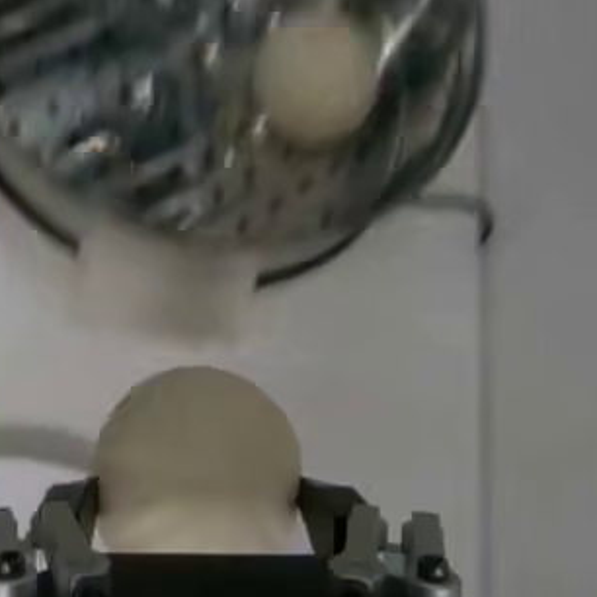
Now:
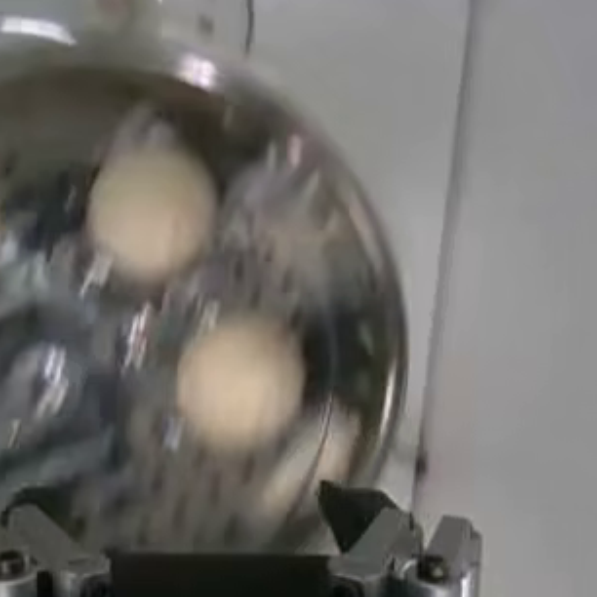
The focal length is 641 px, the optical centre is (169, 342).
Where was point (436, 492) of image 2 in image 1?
[490, 322]
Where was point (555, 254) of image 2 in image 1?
[586, 59]
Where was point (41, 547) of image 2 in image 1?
on the gripper
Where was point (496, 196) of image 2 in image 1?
[516, 30]
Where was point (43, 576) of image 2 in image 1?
on the gripper
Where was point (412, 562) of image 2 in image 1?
on the gripper
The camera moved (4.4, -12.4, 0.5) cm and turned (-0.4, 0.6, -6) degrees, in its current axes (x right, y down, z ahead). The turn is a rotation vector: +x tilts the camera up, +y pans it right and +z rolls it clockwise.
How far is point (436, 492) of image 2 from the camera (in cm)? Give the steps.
In image 1: (490, 322)
Lens distortion: small
Corrected for the turn = (490, 322) rotated by (0.4, -0.6, 6) degrees = (482, 351)
Parallax in y = 351 - 492 = -141 px
Pixels from centre = 351 - 342 = 9 px
Depth = (focal length × move down - pixels from centre × move ahead) / parallax = (641 × (-12.4) - 9 × 0.5) / (-141) = (-7948.4 - 4.5) / (-141) = -7952.9 / (-141) = 56.4 cm
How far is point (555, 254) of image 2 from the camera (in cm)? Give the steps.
In image 1: (586, 59)
Lens distortion: small
Corrected for the turn = (586, 59) rotated by (0.4, -0.6, 6) degrees = (605, 100)
Parallax in y = 100 - 254 = -154 px
Pixels from centre = 100 - 342 = -242 px
Depth = (focal length × move down - pixels from centre × move ahead) / parallax = (641 × (-12.4) - (-242) × 0.5) / (-154) = (-7948.4 - (-121)) / (-154) = -7827.4 / (-154) = 50.8 cm
